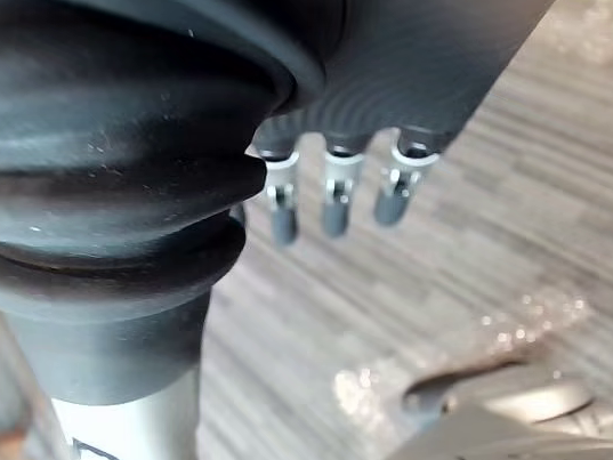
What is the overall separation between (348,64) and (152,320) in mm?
70

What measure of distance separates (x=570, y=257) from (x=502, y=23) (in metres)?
0.552

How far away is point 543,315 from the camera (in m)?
0.499

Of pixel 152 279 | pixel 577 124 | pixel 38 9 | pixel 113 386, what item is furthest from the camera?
pixel 577 124

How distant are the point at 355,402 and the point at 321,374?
0.242 feet

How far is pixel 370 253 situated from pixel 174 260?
0.571 metres

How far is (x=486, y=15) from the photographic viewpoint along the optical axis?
0.072 metres

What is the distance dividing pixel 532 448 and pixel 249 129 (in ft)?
0.877

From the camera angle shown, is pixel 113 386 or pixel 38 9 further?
pixel 113 386

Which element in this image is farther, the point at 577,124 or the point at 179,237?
the point at 577,124

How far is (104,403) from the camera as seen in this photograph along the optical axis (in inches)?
4.03

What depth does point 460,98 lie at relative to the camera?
0.096m

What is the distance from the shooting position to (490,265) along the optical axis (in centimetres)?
54.0

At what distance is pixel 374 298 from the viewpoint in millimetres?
597

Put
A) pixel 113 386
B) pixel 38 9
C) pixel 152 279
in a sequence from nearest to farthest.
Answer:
1. pixel 38 9
2. pixel 152 279
3. pixel 113 386

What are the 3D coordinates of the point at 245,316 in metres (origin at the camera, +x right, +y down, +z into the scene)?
(-0.124, 0.177, 0.690)

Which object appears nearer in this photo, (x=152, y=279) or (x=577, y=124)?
(x=152, y=279)

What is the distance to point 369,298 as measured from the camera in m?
0.602

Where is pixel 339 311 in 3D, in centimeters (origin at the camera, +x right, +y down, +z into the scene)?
(5.9, 14.7, 61.7)

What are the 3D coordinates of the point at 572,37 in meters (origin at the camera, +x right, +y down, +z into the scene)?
(0.418, -0.303, 0.570)

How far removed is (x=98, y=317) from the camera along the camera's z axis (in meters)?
0.062

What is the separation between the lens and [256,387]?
64.8 centimetres

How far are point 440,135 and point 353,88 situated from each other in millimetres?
42
